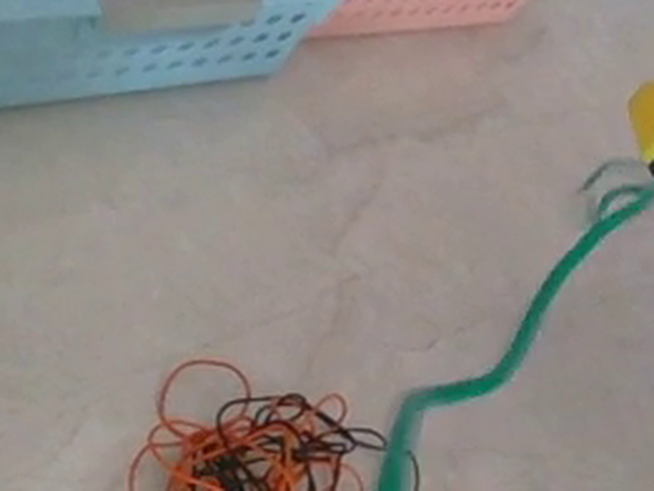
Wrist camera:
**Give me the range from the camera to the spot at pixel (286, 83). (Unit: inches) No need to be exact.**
That's 22 in.

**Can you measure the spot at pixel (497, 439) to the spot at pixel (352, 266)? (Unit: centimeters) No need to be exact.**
Just about 12 cm.

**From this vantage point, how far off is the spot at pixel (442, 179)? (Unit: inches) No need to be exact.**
I'd estimate 23 in.

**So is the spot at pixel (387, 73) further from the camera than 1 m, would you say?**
no

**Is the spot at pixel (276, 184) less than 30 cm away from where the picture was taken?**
no

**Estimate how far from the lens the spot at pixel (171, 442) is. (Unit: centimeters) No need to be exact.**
42 cm from the camera.

